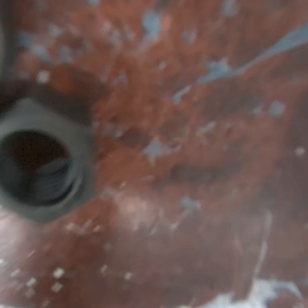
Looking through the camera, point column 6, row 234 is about 8.3 centimeters away.
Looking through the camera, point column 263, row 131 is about 8.3 centimeters away.
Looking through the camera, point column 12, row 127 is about 5.8 centimeters away.
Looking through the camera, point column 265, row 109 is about 8.1 centimeters away.
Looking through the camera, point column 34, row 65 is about 6.8 centimeters away.
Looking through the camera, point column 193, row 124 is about 8.0 centimeters away.
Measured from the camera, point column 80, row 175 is 6.4 centimeters away.
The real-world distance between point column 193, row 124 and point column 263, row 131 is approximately 1.4 centimeters.
